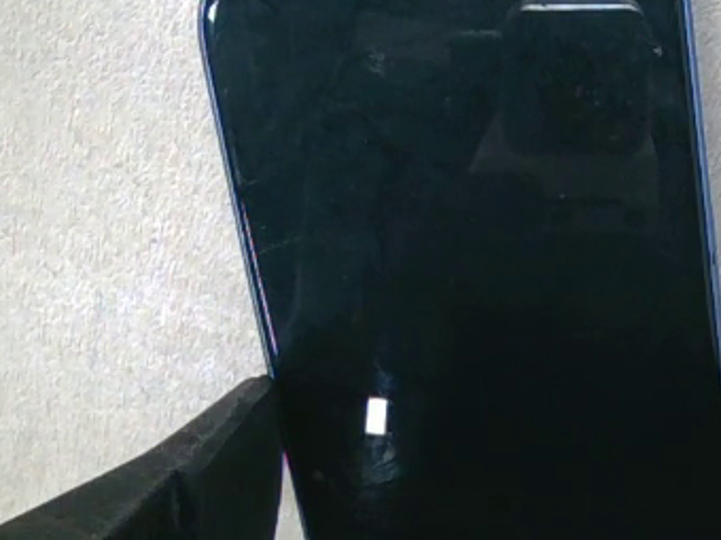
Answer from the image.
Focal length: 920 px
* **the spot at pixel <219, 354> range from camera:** 6.8 inches.
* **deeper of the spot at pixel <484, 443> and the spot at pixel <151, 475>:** The spot at pixel <484, 443>.
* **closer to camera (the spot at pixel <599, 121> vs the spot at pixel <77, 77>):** The spot at pixel <599, 121>.
